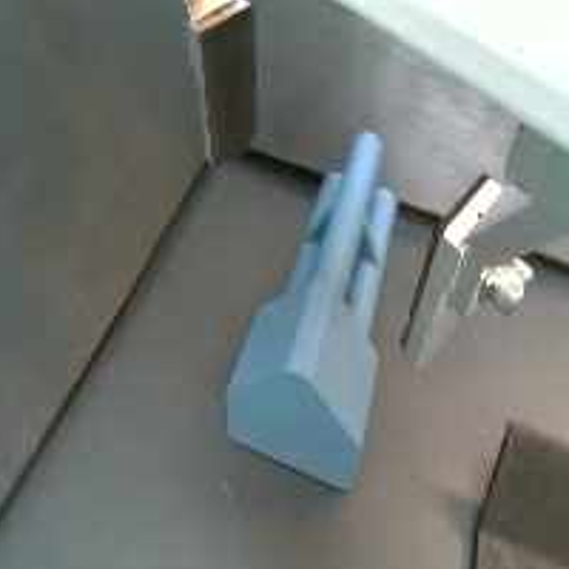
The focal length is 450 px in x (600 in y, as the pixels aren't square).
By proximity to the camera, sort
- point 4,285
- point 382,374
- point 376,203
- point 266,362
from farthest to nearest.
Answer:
point 376,203 > point 382,374 > point 4,285 > point 266,362

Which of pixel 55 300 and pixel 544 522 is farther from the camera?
pixel 55 300

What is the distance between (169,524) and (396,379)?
0.432 feet

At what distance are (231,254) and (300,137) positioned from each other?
0.268ft

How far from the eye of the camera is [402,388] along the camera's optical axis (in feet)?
0.80

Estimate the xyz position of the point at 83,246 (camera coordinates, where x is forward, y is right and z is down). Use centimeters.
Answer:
(24.2, -10.8, -1.5)

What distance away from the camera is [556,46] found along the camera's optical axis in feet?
0.20

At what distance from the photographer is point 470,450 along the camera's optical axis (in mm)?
227

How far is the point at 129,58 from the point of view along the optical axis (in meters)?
0.28

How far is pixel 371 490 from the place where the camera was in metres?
0.21

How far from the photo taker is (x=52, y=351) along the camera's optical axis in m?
0.22

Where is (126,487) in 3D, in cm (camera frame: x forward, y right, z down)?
(21.0, -7.6, 7.3)

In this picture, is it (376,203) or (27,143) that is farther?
(376,203)

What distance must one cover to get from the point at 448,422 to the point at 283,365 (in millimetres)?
109

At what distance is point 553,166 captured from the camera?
0.09m

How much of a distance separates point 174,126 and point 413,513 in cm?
22.9

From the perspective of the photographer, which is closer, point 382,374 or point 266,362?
point 266,362

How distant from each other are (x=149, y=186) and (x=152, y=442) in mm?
120

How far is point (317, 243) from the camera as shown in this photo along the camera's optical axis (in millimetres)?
265

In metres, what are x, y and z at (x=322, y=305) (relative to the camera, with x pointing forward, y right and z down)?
(0.194, 0.017, 0.007)

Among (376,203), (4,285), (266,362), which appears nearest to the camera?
(266,362)

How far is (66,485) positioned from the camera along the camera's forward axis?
0.688ft

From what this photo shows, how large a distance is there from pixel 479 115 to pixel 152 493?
0.26 meters
